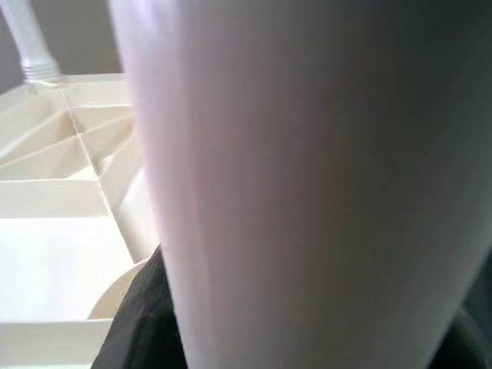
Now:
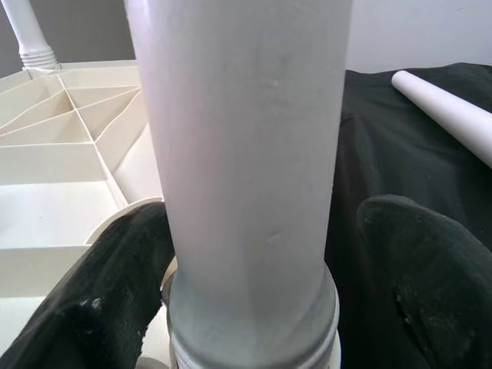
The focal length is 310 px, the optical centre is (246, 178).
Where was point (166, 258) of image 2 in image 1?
out of view
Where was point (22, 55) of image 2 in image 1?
[25, 68]
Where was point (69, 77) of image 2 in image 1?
[73, 93]
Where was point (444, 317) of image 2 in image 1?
out of view
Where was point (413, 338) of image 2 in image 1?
out of view
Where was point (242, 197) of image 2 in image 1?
out of view
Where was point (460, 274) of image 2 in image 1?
out of view
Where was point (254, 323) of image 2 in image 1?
out of view
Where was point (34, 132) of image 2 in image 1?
[34, 162]
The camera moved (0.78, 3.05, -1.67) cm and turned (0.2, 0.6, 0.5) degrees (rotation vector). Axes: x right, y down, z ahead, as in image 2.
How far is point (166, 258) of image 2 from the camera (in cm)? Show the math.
Same point in image 1: out of view, so can't triangulate
Estimated depth: about 7.5 cm
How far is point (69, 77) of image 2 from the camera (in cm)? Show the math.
Same point in image 1: (73, 93)
Lens distortion: small
Without the rotation = (73, 93) rotated by (-0.2, -0.6, -0.5) degrees = (68, 95)
Parallax in y = 95 - 77 = 18 px
Pixels from centre = 95 - 178 = -83 px
Depth = (focal length * move down - pixels from centre * move ahead) / parallax = (310 * 3.05 - (-83) * (-1.67)) / 18 = (945.5 - 138.61) / 18 = 806.89 / 18 = 44.8 cm
